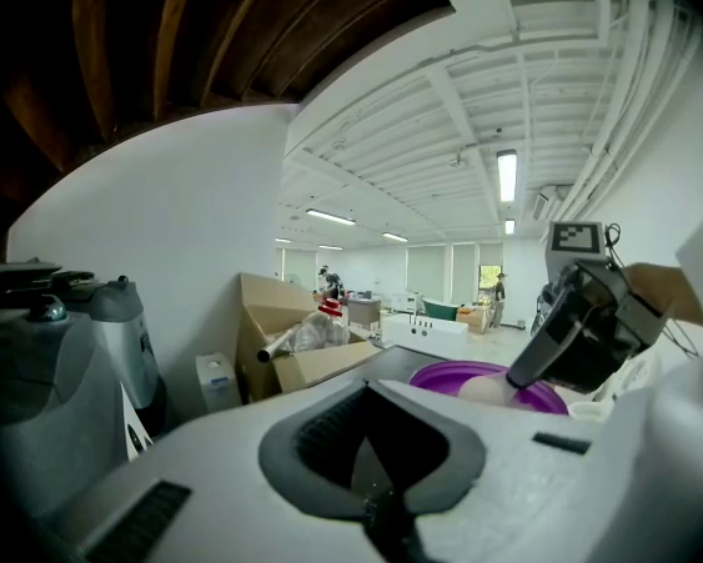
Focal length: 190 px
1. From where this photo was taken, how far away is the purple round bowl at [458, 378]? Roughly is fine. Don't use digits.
twenty-one centimetres
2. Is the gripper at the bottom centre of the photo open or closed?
The gripper appears to be open.
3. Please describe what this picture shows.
The picture shows a wide-angle view of a white-walled indoor workspace, with a dark gripper in the foreground, a second gripper device at a purple container on the right, an open cardboard box on the left, and people in the background.
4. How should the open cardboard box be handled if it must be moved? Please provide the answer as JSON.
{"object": "open cardboard box", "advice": "Support it from beneath and keep it upright so that the items protruding from the top do not fall out."}
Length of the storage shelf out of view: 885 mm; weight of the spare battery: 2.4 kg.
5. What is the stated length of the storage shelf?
885 mm
